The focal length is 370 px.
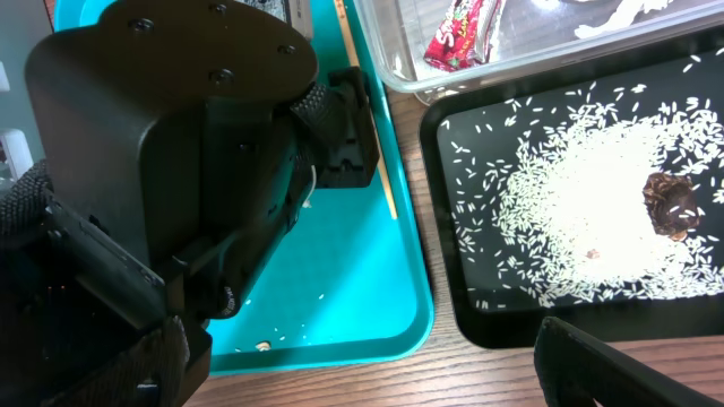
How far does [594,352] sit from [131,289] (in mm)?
133

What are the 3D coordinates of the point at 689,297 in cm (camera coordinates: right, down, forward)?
(23.5, 6.8, 25.8)

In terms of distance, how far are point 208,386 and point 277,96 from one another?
40.1 centimetres

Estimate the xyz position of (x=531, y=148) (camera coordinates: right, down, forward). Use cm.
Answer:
(12.8, -4.0, 27.2)

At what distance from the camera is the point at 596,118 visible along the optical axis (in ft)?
0.842

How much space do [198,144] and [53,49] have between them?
36 millimetres

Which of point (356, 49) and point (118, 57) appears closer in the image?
point (118, 57)

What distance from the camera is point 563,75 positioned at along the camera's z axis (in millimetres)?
258

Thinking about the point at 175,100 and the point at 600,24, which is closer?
the point at 175,100

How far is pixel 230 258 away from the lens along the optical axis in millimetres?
140

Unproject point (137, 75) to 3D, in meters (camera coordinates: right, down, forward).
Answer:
(-0.052, -0.030, 0.086)

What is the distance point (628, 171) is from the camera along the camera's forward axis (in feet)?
0.839

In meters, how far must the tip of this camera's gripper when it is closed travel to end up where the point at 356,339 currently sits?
0.259

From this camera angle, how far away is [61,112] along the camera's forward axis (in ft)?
0.283

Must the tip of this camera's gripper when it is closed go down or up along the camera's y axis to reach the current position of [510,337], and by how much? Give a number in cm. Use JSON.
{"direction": "down", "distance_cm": 7.4}

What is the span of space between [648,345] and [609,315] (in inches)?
1.37

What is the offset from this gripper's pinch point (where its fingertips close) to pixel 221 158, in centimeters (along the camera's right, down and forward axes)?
(-3.9, -4.7, 1.1)

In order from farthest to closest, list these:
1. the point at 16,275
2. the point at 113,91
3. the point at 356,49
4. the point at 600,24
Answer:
the point at 356,49
the point at 600,24
the point at 16,275
the point at 113,91

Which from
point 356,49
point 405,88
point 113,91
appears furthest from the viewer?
point 356,49

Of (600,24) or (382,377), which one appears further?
(382,377)

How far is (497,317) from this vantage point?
0.299 m

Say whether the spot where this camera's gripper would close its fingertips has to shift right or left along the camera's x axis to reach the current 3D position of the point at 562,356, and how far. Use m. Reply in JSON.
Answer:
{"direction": "right", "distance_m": 0.047}

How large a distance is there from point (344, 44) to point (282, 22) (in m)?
0.186

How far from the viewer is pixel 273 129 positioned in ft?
0.365

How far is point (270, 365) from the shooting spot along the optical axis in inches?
14.05

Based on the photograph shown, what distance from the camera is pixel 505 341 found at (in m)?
0.294
